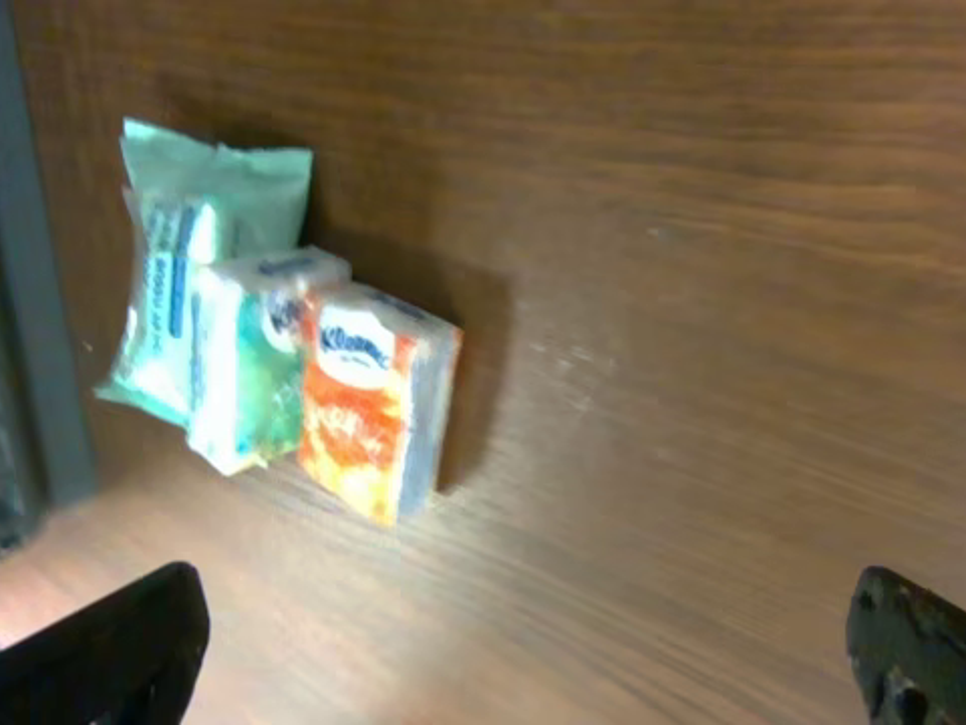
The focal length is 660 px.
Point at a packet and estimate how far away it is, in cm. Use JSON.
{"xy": [254, 291], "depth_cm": 21.2}
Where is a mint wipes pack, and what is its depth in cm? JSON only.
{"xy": [214, 194], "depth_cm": 23.6}
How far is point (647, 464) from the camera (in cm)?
19.6
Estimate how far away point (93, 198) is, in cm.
33.5
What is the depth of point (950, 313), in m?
0.144
